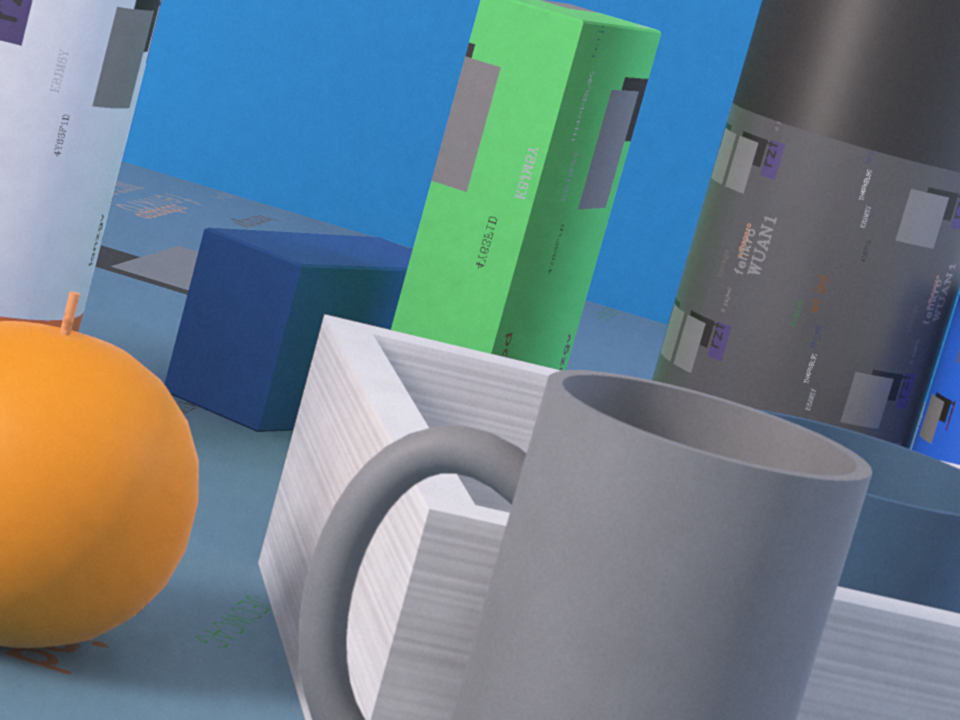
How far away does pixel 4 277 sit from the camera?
82.4 centimetres

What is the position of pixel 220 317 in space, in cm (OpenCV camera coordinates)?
(-9.0, -1.5, 95.8)

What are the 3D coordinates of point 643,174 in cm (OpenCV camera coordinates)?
(8.6, -9.8, 144.9)

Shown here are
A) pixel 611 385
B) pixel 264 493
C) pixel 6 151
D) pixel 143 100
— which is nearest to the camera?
pixel 611 385

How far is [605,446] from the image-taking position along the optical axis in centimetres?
51.9

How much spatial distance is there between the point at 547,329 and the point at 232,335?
0.11m

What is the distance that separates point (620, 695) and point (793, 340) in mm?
357

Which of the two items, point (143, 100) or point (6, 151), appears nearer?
point (6, 151)

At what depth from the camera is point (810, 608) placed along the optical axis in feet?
1.74

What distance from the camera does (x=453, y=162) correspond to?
2.964 feet

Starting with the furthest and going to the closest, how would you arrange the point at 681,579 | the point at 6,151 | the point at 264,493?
the point at 264,493 → the point at 6,151 → the point at 681,579

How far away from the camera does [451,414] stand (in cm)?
77.7

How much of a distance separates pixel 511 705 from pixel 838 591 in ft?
0.36

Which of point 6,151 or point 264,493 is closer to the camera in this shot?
point 6,151

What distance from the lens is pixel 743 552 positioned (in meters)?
0.52

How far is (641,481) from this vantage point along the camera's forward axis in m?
0.52

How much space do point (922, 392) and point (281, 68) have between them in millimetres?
660

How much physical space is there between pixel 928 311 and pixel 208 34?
692 mm

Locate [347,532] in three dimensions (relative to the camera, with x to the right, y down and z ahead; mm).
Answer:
(-27, 35, 555)

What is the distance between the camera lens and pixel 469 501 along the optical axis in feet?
1.97

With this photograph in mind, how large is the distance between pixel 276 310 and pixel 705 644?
446 millimetres

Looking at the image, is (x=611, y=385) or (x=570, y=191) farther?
(x=570, y=191)

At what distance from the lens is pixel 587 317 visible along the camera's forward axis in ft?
4.61
